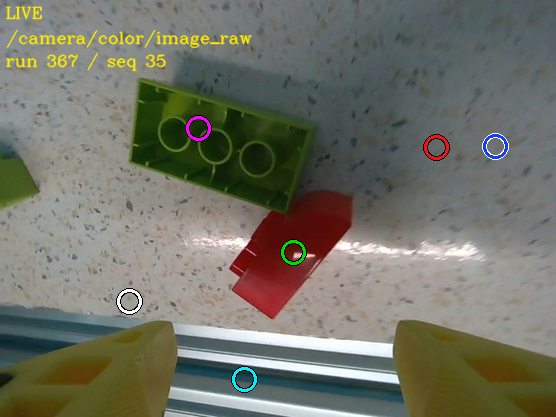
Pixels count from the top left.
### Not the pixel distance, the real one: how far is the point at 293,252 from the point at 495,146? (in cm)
8.2

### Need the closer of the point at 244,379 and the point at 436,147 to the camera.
point at 436,147

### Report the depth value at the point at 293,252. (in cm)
11.6

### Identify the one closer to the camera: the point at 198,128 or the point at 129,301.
point at 198,128

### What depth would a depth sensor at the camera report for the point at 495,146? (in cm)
12.1

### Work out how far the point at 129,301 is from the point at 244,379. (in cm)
7.6

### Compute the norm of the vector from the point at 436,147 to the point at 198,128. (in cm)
8.8

